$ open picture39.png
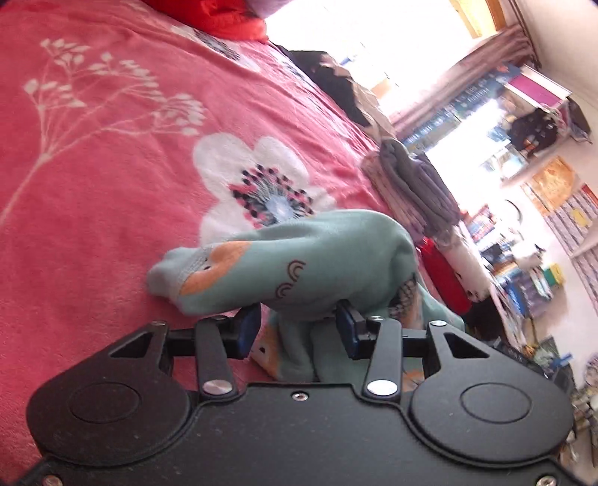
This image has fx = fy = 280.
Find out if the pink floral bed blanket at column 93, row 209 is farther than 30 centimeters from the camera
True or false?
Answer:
false
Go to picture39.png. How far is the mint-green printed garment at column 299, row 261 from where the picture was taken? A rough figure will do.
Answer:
11 centimeters
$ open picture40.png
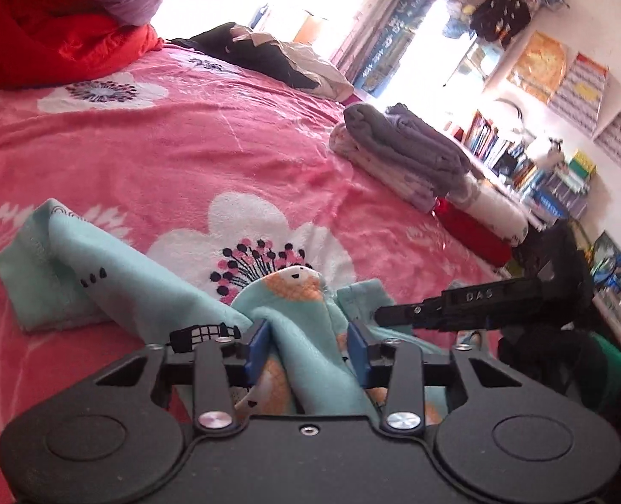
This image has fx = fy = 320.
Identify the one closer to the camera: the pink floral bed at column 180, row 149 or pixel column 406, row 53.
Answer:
the pink floral bed at column 180, row 149
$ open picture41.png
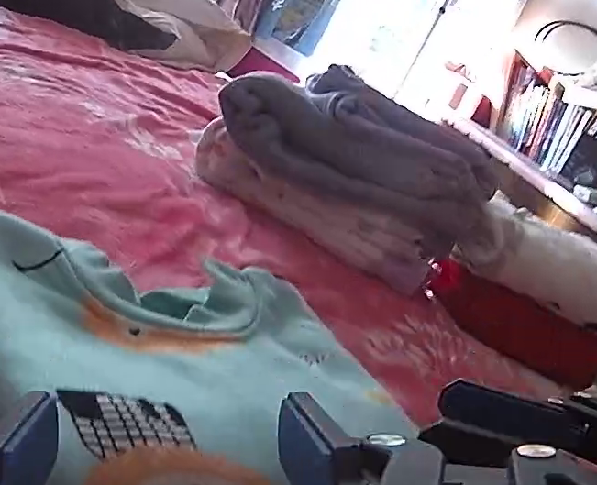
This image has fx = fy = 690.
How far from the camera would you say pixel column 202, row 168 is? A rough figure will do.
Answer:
63 centimeters
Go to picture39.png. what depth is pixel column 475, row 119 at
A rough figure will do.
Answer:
178 centimeters
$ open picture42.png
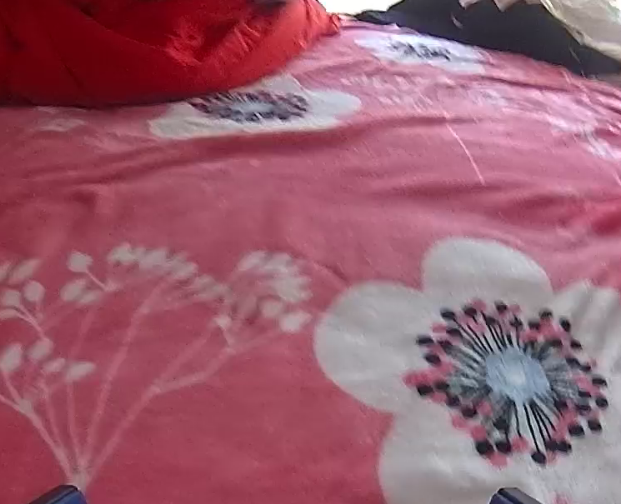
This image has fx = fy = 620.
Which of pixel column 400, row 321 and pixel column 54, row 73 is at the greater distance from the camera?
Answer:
pixel column 54, row 73
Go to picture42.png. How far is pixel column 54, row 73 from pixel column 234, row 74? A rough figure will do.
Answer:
19 centimeters
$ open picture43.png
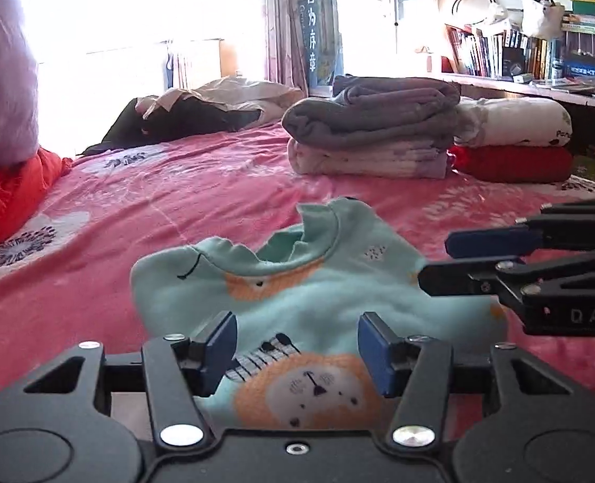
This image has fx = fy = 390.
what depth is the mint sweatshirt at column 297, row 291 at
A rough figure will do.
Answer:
23 centimeters
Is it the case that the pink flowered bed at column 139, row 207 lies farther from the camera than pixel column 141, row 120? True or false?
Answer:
false
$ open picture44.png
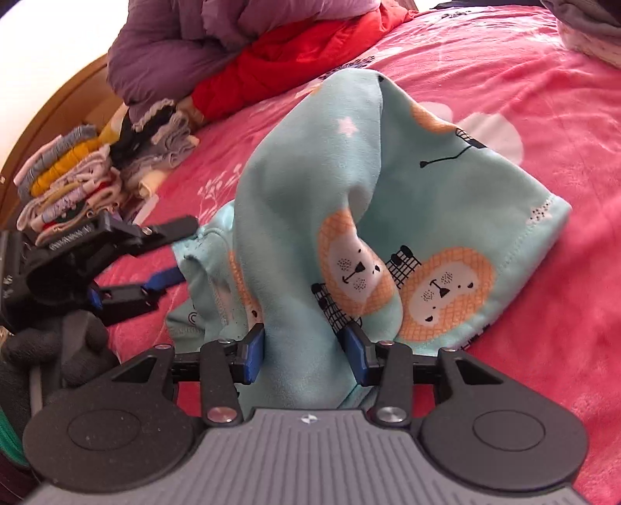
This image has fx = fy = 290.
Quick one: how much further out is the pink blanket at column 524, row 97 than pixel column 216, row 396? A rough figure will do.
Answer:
12 centimeters
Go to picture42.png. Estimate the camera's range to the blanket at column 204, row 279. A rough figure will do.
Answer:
35 centimeters
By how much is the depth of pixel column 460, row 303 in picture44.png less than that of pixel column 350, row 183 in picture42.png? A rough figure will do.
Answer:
33 centimeters
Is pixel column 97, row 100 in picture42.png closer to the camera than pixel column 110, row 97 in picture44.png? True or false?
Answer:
true
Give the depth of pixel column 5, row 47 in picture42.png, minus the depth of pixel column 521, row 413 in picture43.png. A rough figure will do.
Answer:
48 centimeters
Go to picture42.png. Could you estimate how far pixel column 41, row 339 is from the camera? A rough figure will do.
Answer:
29 centimeters
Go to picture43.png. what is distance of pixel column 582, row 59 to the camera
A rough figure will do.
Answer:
111 centimeters
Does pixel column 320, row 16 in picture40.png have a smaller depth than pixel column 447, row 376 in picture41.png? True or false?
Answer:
false
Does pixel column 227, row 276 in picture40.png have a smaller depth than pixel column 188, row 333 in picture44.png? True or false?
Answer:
false
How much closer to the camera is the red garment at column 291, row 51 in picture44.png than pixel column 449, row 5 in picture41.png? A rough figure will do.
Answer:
135 centimeters
